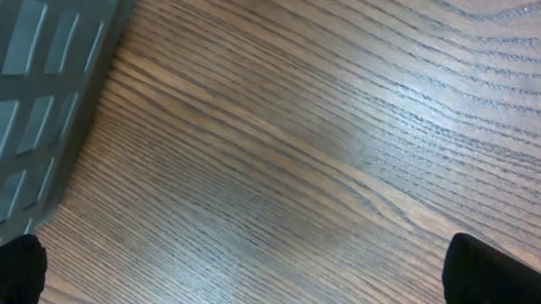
lateral offset of the grey basket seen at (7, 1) from the gripper fingers?
a. left 7.7 centimetres b. right 7.7 centimetres
a.
In the direction the gripper is pointing, how far off is the grey basket?
a. 2.9 centimetres b. 21.6 centimetres c. 5.7 centimetres d. 11.1 centimetres
c.
how far up or down should you move the gripper, in its own frame, to line up on the grey basket?
a. down 5.8 centimetres b. up 5.8 centimetres
b.
